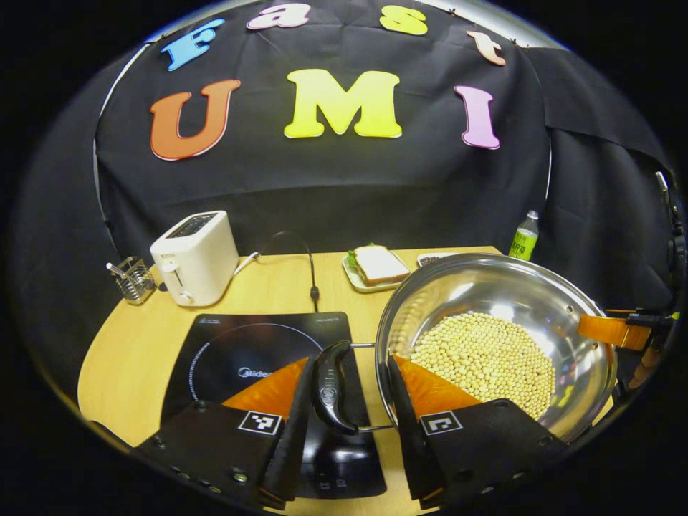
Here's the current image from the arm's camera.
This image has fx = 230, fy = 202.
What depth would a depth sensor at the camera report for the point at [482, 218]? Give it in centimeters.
About 68 cm.
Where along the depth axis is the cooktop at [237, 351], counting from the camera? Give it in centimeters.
About 27 cm.
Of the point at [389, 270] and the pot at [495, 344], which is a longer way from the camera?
The point at [389, 270].
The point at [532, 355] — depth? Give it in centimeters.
About 16 cm.
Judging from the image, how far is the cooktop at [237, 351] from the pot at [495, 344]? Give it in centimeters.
About 32 cm.
